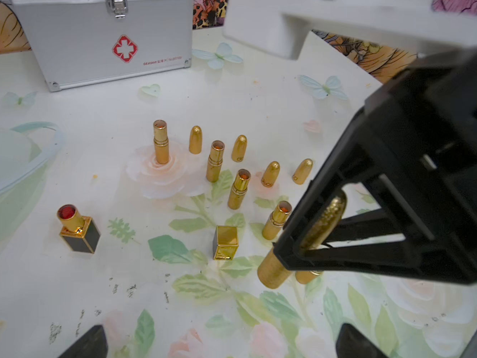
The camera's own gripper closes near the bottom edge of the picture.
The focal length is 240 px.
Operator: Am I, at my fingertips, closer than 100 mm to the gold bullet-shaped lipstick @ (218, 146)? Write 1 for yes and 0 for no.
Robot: 0
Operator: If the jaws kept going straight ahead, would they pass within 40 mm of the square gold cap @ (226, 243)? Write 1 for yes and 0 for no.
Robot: 0
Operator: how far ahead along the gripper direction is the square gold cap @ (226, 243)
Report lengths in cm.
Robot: Roughly 15.1 cm ahead of the tips.
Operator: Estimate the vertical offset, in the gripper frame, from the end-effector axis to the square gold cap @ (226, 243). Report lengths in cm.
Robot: Move the gripper 6.6 cm down.
